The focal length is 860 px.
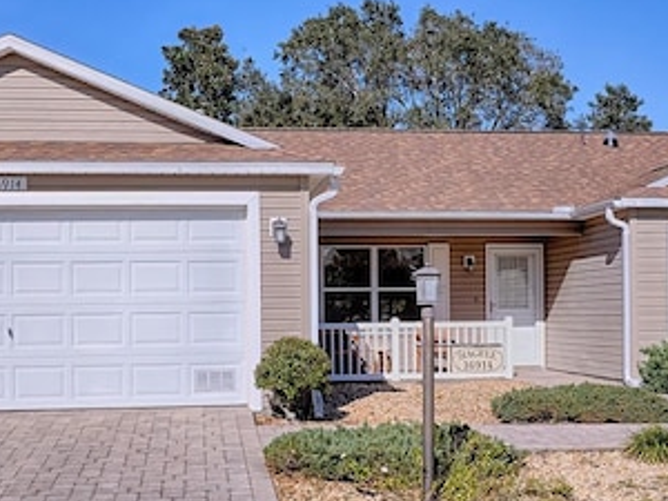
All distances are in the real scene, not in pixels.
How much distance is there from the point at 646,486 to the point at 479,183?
10.4 m

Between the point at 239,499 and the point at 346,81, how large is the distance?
33.5 metres

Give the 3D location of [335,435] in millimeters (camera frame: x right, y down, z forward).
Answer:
(8, 1730, 7993)

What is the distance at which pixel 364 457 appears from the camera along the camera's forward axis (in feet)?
24.1

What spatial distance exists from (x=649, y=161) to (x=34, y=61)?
13.1 metres

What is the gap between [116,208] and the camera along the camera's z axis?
10.9m

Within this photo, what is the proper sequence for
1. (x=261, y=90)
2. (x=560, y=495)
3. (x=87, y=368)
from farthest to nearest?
(x=261, y=90), (x=87, y=368), (x=560, y=495)

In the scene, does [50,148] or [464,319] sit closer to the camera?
[50,148]

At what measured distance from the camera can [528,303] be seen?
1695 cm

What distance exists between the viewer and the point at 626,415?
1028cm

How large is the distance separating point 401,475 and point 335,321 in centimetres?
910

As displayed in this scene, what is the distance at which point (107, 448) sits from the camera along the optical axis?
8438 millimetres

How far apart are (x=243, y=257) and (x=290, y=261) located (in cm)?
61

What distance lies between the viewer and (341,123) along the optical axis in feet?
122

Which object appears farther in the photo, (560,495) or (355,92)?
(355,92)

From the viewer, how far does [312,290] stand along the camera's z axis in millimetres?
11142

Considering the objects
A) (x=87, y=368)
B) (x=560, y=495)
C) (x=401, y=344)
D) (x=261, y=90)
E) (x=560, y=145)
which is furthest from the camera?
(x=261, y=90)

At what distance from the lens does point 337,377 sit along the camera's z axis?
14125mm

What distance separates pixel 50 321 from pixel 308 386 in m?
3.39

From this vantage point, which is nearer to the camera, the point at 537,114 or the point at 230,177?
the point at 230,177

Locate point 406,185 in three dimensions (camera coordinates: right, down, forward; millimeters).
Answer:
(1368, -1211, 16576)

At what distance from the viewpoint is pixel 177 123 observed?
1210 cm

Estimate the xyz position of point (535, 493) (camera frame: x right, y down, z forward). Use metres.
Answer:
(1.59, 1.92, 6.76)
